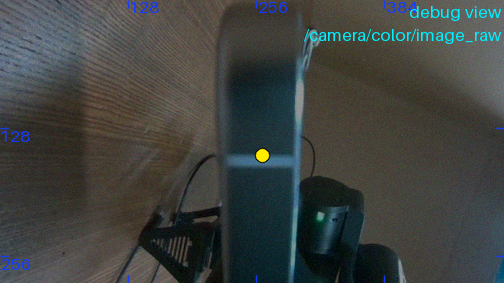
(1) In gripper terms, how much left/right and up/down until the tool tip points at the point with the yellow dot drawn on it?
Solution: 0 centimetres to the right and 5 centimetres up
